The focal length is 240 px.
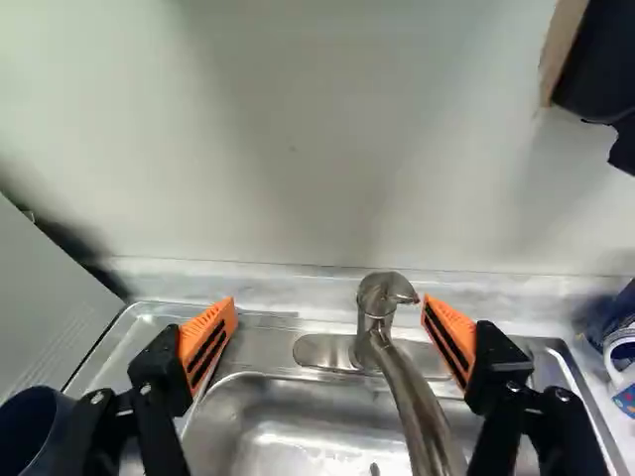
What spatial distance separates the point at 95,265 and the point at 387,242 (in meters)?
0.567

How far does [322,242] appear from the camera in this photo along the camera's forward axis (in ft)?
1.235

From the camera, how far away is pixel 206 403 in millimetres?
364

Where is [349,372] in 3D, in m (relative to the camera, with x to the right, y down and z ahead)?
(0.037, 0.196, 0.371)

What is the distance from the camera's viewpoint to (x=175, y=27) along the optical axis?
0.680 feet

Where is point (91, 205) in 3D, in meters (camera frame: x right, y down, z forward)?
(-0.384, -0.068, 0.382)

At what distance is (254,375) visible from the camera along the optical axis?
39.0 cm

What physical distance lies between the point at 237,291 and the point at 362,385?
27.4cm

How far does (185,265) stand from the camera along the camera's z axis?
44.7 centimetres

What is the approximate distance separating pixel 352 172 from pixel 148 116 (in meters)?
0.243

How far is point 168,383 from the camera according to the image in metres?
0.109

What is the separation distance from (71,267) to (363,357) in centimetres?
48.4

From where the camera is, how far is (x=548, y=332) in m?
0.390

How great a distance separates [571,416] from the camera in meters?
0.089

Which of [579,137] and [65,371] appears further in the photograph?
[65,371]

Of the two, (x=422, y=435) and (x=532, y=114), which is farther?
(x=532, y=114)

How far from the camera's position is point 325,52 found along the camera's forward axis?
208mm

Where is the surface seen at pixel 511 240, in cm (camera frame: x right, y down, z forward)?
(25.7, -1.0, 32.7)

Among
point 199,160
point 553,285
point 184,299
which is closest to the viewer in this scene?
point 199,160

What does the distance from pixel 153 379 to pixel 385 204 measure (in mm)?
283

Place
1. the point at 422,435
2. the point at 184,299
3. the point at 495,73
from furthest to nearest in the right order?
the point at 184,299, the point at 495,73, the point at 422,435

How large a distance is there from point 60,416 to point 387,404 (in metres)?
0.418
